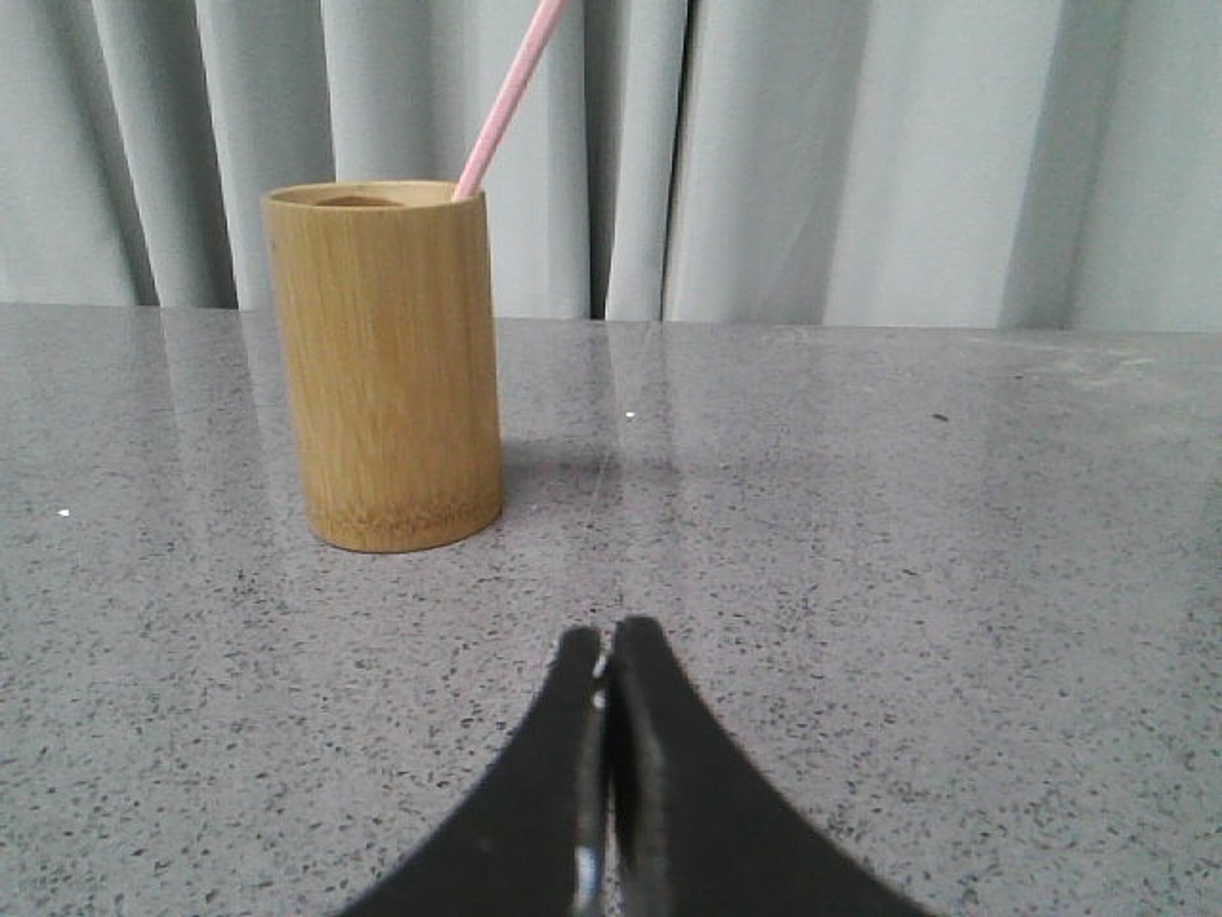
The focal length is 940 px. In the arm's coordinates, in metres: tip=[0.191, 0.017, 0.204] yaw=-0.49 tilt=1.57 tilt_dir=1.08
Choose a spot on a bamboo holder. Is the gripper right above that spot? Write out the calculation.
Bamboo holder: pixel (384, 362)
Spot straight below the gripper: below the picture
Gap right in the picture ≈ -0.082 m
Gap up in the picture ≈ 0.213 m
Picture right, in the arm's axes = (cos(yaw), sin(yaw)) = (cos(-0.49), sin(-0.49)) = (0.882, -0.471)
Picture up, in the arm's axes = (-sin(yaw), cos(yaw)) = (0.471, 0.882)
Move = gap right × picture right + gap up × picture up = -0.082 × (0.882, -0.471) + 0.213 × (0.471, 0.882) = (0.028, 0.226) m
New position = tip + move = (0.191, 0.017) + (0.028, 0.226) = (0.219, 0.243) m
Distance to move = √(0.028² + 0.226²) = 0.228 m
Lined up (within 0.02 m)? 0.228 ≥ 0.02, so no
